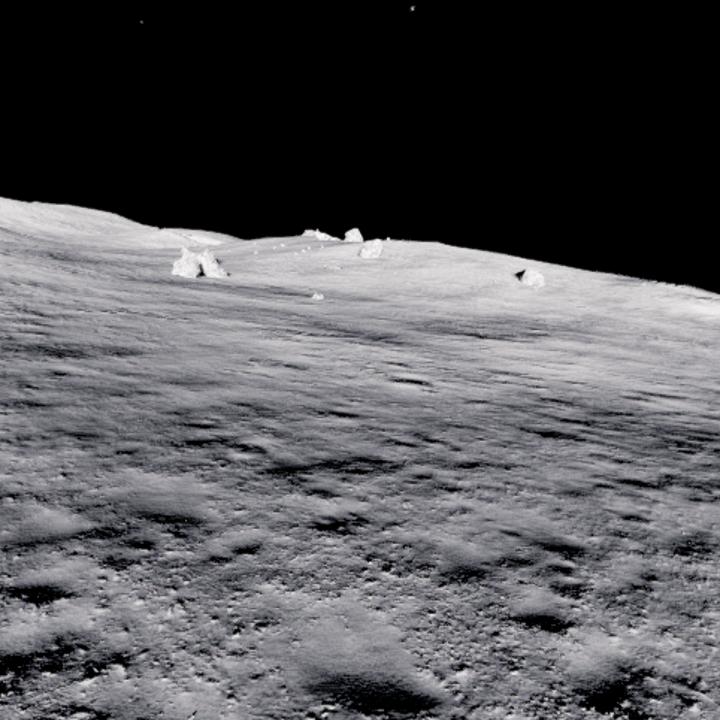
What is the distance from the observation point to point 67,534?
6.64m

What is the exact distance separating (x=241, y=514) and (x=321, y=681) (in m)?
3.34

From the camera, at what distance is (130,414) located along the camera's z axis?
37.8 ft

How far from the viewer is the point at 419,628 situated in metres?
5.40

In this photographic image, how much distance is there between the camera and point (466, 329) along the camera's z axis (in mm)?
35678

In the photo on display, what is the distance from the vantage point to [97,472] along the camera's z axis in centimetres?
846

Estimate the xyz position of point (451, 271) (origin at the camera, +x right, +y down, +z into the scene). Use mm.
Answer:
(13313, -12686, 67757)

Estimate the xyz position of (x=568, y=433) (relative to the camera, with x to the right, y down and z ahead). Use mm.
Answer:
(6070, 2145, 13519)

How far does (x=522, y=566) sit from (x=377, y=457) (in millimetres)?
4168

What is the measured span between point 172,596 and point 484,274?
6679 cm

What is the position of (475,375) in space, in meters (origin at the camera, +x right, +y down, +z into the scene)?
(5.08, 0.69, 20.49)

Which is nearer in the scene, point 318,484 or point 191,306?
point 318,484

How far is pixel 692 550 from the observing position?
764 centimetres

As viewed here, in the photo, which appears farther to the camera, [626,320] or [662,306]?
[662,306]

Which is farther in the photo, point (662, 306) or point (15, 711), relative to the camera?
point (662, 306)

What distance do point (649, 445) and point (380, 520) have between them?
31.5ft

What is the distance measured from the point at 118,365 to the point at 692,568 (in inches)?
633

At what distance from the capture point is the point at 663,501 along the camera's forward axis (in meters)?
9.50

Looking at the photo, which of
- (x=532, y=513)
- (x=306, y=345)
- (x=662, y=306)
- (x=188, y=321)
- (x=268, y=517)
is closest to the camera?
(x=268, y=517)

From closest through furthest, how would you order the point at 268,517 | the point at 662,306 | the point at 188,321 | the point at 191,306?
the point at 268,517, the point at 188,321, the point at 191,306, the point at 662,306

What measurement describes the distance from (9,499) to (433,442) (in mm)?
8209

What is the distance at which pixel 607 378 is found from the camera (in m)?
23.1

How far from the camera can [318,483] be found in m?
8.84
